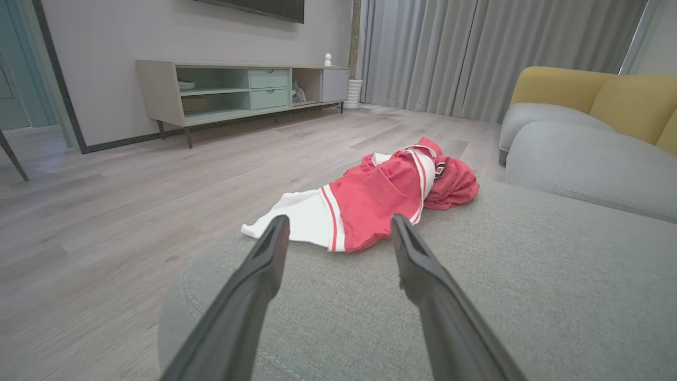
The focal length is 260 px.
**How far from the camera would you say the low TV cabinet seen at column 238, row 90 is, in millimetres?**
Maybe 1846 mm.

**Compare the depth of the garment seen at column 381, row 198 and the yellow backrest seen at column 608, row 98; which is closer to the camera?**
The garment is in front.

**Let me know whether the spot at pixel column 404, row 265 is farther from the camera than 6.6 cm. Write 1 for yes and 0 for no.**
1

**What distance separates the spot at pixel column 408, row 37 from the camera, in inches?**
132.6 in from the camera.

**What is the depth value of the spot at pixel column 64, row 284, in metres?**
It's about 0.656 m away.

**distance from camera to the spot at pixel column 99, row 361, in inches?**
Roughly 19.6 in from the viewpoint.

